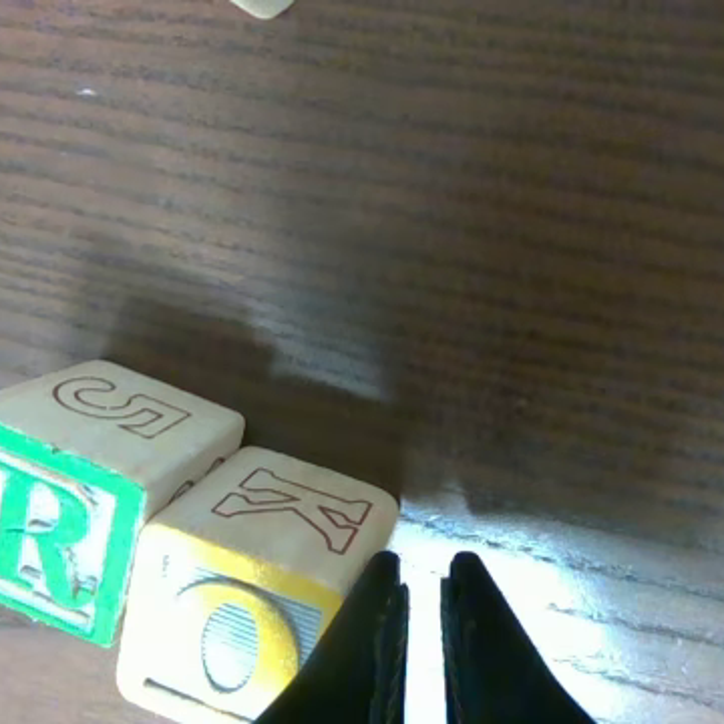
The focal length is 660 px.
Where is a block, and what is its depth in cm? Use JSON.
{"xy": [79, 445], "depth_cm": 8.7}
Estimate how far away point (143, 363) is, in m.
0.11
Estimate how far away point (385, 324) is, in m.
0.10
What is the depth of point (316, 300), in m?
0.10
